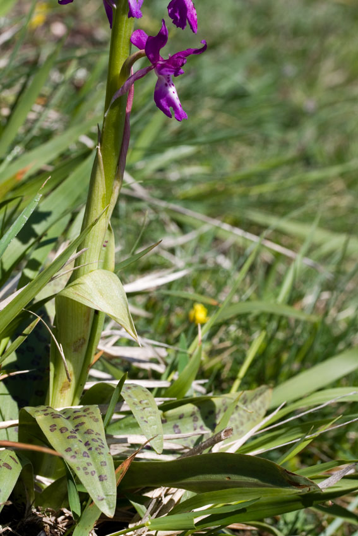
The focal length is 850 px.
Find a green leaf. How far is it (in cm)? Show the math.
Pixel: (214, 473)
Opposite edges: (127, 471), (317, 487)
Apparent size = √((317 − 127)² + (487 − 471)²) = 191 px
Actual size ≈ 5.8 cm
Depth = focal length × actual size / apparent size = 850 × 5.8 / 191 = 25.8 cm
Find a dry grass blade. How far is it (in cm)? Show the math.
Pixel: (228, 227)
Opposite edges: (122, 190), (332, 277)
Apparent size = √((332 − 122)² + (277 − 190)²) = 227 px
Actual size ≈ 12.8 cm
Depth = focal length × actual size / apparent size = 850 × 12.8 / 227 = 47.9 cm
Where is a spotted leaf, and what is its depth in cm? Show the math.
Pixel: (205, 415)
Opposite edges: (107, 430), (267, 406)
Apparent size = √((267 − 107)² + (430 − 406)²) = 162 px
Actual size ≈ 6.0 cm
Depth = focal length × actual size / apparent size = 850 × 6.0 / 162 = 31.5 cm
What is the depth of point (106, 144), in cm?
26.1
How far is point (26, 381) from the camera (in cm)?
31.0
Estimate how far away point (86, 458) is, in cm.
24.8
